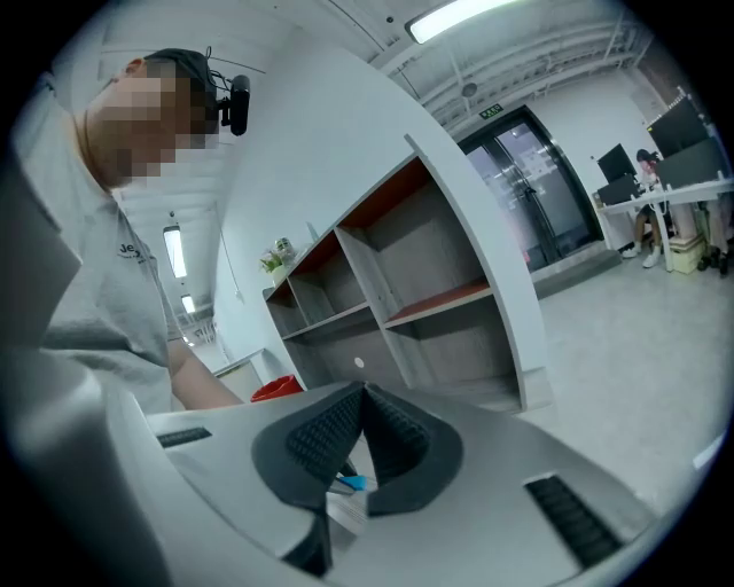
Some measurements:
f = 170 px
the point at 455,264 depth (centimeters):
38.7
depth at the point at 424,382 (centimeters):
45.3
farthest of the point at 416,313 and the point at 418,258:
point at 418,258
viewer distance to the point at 346,154 (centimeters):
46.8
line length the point at 455,264 to the point at 411,329 (centimeters):
21.8
depth at the point at 368,232 (centimeters):
49.9
range the point at 346,154 to the point at 418,258 (centimeters):
40.7
